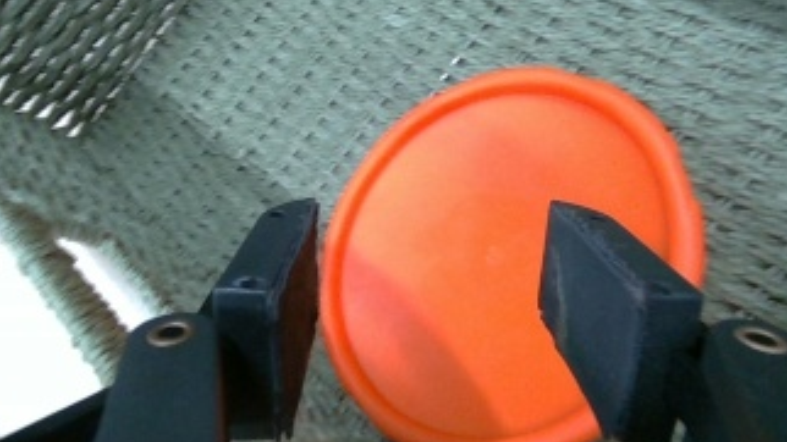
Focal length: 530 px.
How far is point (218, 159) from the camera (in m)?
0.30
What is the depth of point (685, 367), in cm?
6.9
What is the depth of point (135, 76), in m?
0.34
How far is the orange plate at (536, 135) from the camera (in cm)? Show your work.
Actual size ≈ 15.1 cm
Opposite edges: (389, 435), (618, 91)
Apparent size = sqrt((618 - 389)^2 + (435 - 91)^2) = 413 px
Depth = focal length * actual size / apparent size = 530 * 15.1 / 413 = 19.4 cm
